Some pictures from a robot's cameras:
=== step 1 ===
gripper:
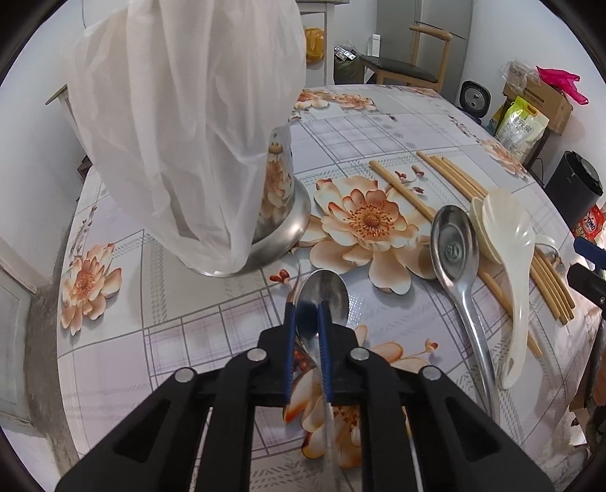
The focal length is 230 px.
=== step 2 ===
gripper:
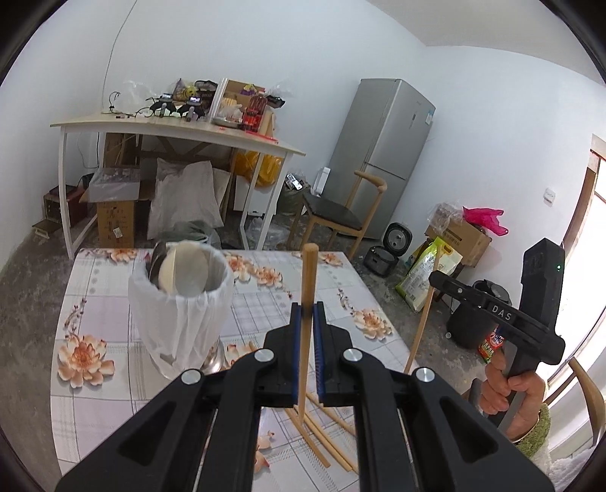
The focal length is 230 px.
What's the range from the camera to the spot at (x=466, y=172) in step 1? 21.2 cm
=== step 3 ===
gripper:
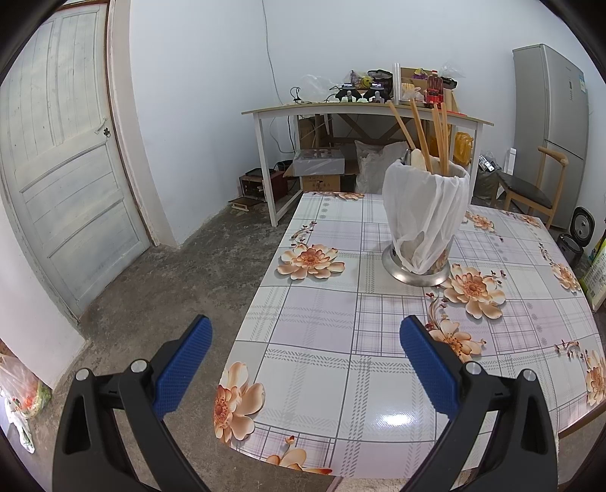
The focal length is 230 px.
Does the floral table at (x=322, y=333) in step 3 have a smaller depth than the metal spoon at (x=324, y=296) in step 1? No
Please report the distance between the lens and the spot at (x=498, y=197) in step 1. 14.9 cm
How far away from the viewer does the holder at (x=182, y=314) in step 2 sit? 18.8 cm
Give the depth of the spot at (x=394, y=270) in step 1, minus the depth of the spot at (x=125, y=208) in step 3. -99.0 cm
